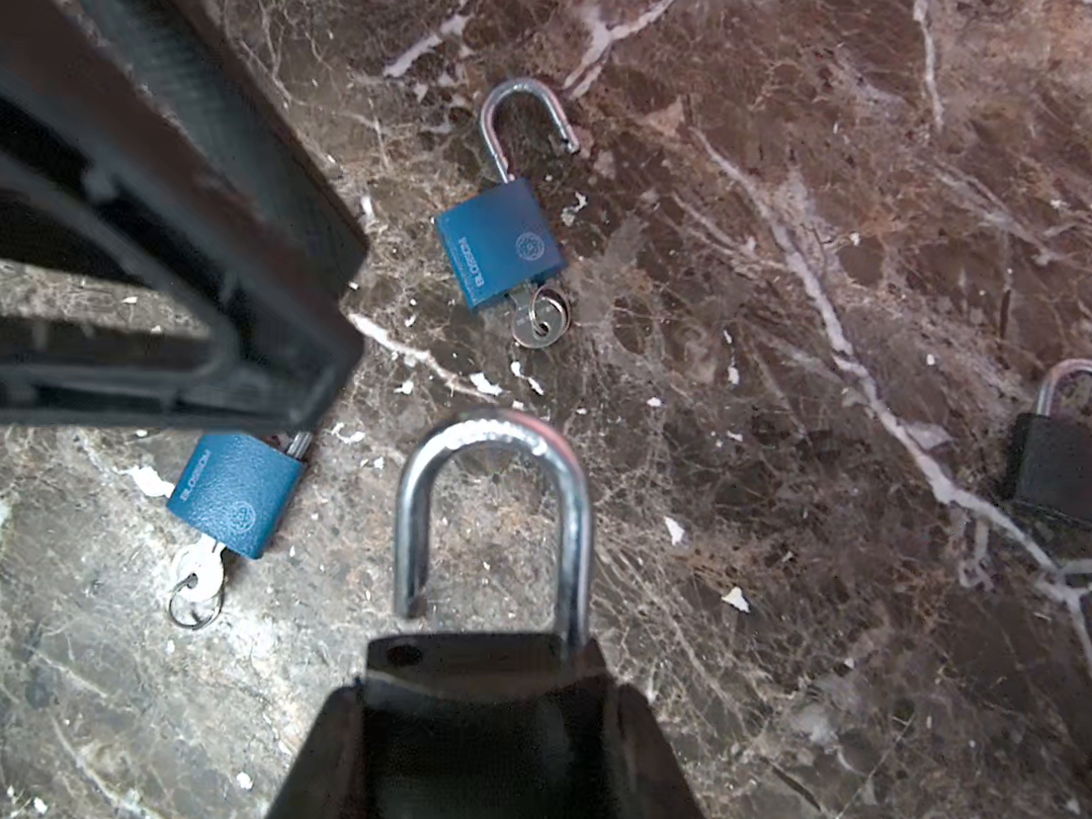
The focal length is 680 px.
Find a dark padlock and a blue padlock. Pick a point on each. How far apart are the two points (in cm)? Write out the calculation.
Dark padlock: at (1074, 468), depth ≈ 21.4 cm
Blue padlock: at (237, 480), depth ≈ 23.2 cm
Gap across the image ≈ 27.0 cm
Depth gap = 23.2 - 21.4 = 1.8 cm
Distance = √(gap across the image² + depth gap²) = √(27.0² + 1.8²) = 27.1 cm
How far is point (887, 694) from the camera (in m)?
0.22
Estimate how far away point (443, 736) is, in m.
0.08
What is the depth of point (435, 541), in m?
0.24
